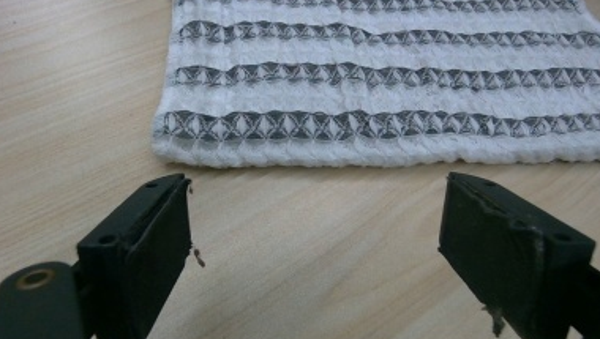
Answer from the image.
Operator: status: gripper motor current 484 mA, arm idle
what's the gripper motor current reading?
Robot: The gripper motor current is 484 mA.
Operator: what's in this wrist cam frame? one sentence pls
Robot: A patterned cloth lies flat on a wood-grain surface, with two gripper fingers at the lower left and right.
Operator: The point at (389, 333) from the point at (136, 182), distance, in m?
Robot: Roughly 0.111 m in a straight line.
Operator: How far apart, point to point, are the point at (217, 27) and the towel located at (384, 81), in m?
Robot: ~0.095 m
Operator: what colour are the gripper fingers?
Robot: Black, or very dark
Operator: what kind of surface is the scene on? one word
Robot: Table
